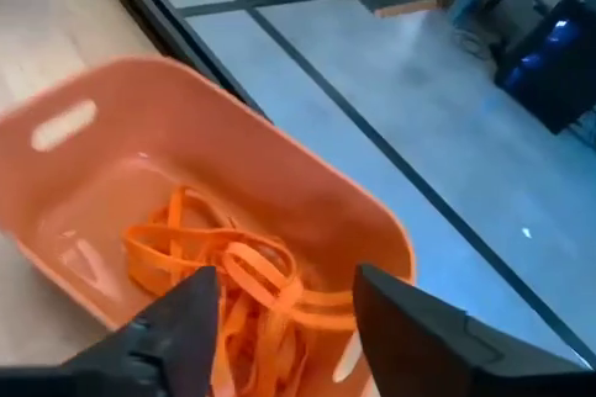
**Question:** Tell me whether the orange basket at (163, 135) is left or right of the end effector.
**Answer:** Left.

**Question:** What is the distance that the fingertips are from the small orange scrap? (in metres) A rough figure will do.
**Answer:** 0.05 meters.

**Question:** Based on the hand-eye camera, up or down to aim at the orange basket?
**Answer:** Up.

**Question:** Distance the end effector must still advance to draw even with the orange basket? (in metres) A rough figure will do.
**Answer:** 0.11 meters.

